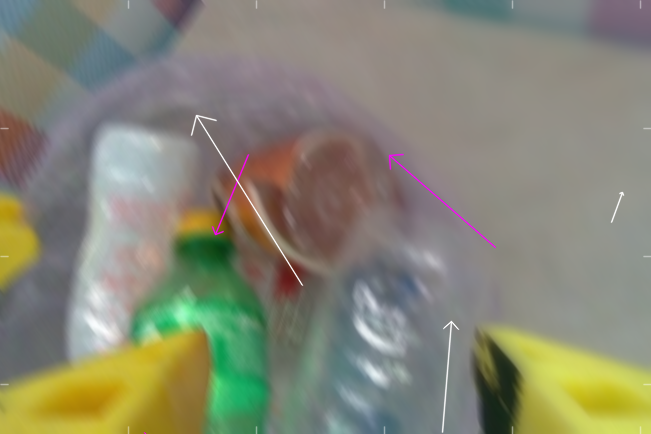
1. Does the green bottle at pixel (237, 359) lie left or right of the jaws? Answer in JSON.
{"value": "left"}
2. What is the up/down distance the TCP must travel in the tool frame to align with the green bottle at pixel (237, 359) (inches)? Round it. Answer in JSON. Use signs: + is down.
{"down_in": 3}
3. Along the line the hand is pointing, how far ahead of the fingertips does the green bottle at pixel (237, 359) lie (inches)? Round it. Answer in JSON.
{"value_in": 3}
